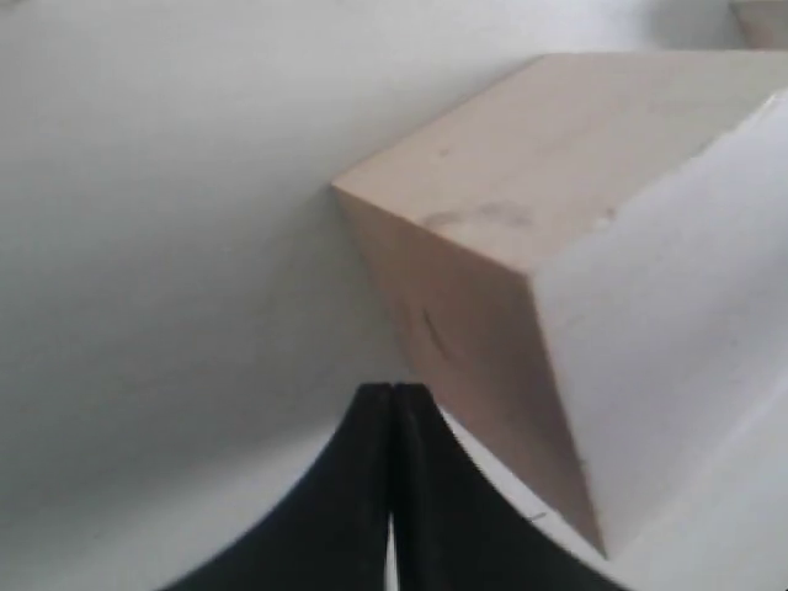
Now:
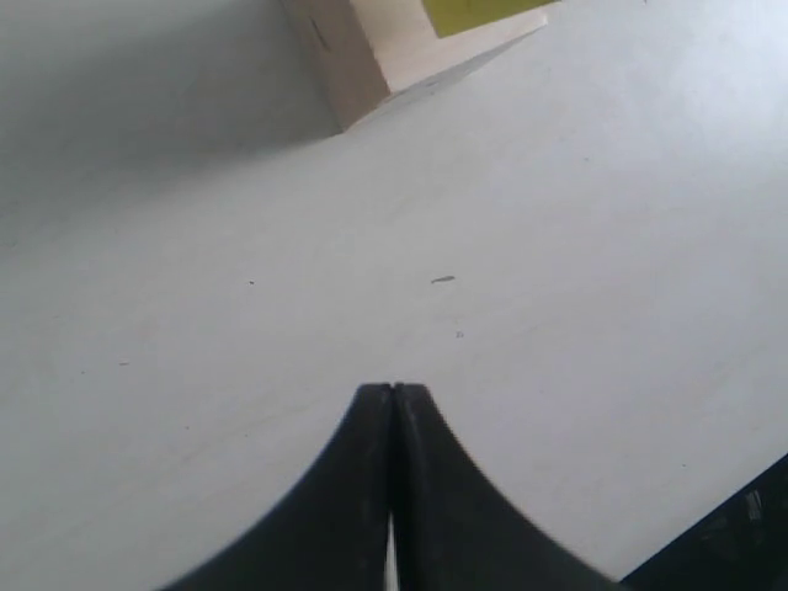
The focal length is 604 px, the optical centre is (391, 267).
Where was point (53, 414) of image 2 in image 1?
out of view
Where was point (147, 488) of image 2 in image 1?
out of view
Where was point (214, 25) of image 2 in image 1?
[313, 186]
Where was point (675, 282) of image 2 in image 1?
[747, 475]
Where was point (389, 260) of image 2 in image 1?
hidden
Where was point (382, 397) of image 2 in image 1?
on the gripper
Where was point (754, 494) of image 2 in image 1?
out of view
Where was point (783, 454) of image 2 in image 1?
out of view
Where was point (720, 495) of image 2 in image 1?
out of view
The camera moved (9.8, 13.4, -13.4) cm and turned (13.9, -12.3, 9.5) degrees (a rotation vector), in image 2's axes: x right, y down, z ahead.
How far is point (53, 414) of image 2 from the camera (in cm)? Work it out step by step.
Same point in image 1: out of view, so can't triangulate
Estimated depth: about 27.3 cm
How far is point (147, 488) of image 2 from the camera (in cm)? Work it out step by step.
Same point in image 1: out of view, so can't triangulate
Estimated depth: about 28.6 cm
